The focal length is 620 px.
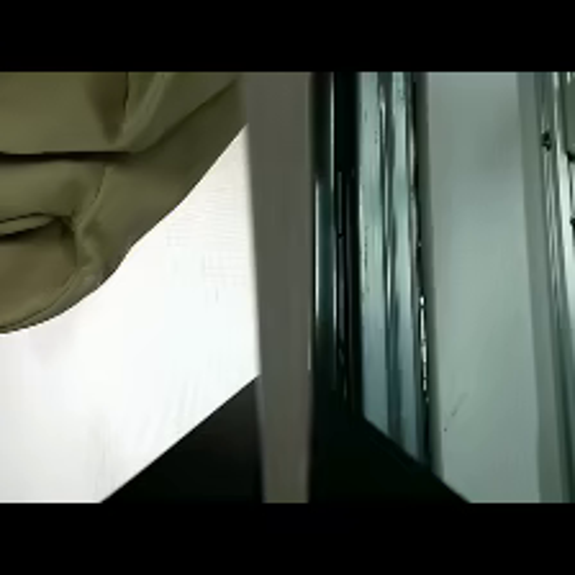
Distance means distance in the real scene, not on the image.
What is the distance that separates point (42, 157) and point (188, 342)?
117 millimetres

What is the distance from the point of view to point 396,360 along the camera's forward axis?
13.73 inches

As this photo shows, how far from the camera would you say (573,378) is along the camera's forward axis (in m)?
0.358

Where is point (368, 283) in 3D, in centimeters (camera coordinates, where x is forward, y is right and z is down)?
(35.1, 5.7, -0.8)

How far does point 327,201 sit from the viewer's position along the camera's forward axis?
1.149ft

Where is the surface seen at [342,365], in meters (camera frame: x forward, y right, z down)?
(0.344, 0.041, 0.038)

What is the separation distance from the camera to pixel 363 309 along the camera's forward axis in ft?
1.145

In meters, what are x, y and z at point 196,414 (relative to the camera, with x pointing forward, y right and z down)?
(0.324, -0.038, 0.062)

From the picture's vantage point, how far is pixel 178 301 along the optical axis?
32.9cm

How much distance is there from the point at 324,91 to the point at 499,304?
159 mm

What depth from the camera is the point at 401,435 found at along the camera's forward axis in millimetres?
343

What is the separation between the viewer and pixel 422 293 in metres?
0.354

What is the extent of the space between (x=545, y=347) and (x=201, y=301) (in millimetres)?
200

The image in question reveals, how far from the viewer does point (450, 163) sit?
14.21 inches

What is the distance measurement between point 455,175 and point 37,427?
0.270 metres

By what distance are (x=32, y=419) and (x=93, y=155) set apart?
13.7 centimetres

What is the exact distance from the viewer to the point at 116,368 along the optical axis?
1.051 ft

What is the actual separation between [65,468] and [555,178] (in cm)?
32.0
